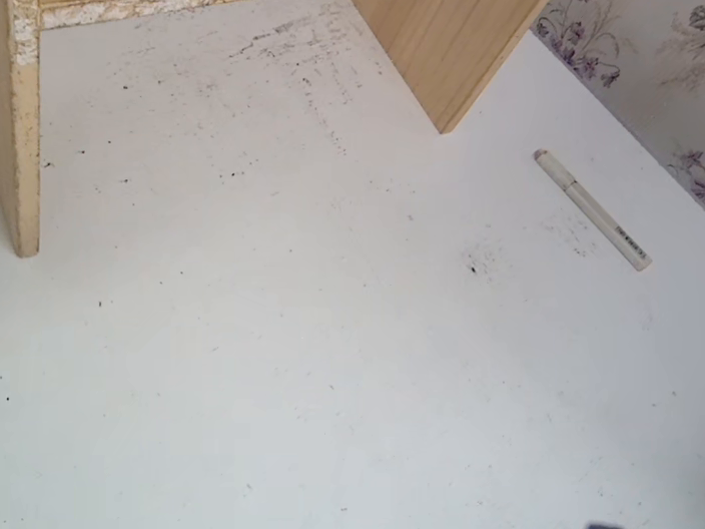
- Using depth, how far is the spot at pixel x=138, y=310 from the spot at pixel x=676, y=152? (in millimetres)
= 638
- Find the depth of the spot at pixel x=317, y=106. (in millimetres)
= 597
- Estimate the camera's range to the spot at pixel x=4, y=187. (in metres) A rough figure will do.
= 0.40
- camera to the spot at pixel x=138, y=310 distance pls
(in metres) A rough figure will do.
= 0.45
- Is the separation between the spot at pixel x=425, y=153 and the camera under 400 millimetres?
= no
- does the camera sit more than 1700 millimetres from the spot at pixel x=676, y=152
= no
